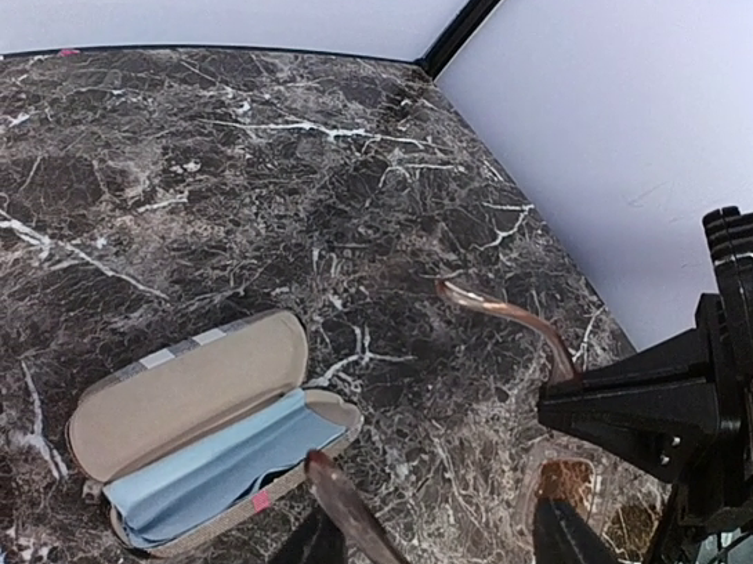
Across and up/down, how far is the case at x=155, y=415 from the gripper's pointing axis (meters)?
Left 0.147 m, down 0.068 m
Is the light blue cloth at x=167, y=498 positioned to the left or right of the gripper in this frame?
Left
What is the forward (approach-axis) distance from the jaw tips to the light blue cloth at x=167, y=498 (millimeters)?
Roughly 71 mm
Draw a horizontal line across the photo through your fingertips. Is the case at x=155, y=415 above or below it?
Above
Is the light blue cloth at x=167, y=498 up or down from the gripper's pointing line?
Down
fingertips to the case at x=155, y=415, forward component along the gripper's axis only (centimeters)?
Roughly 10.0 cm
